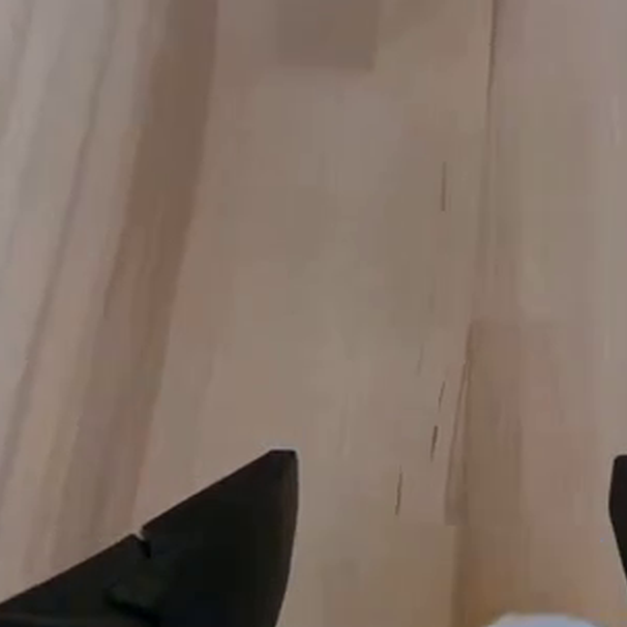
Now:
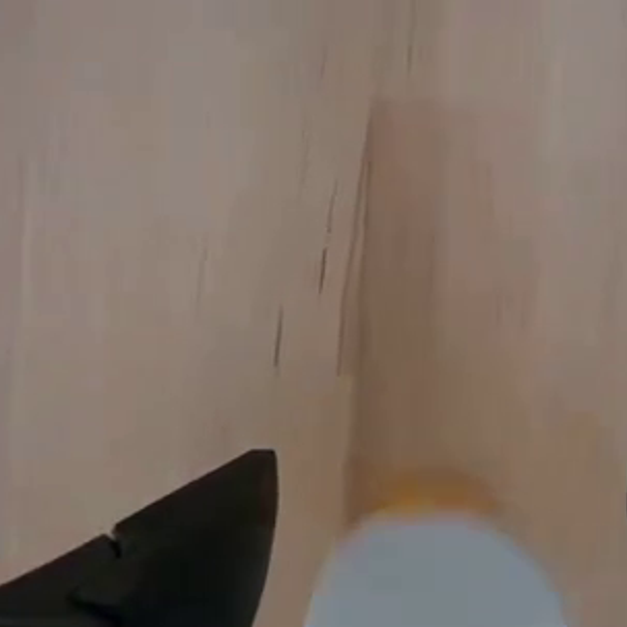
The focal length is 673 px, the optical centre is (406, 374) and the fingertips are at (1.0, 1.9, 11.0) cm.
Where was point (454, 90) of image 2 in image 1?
[535, 307]
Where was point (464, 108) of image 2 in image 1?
[542, 320]
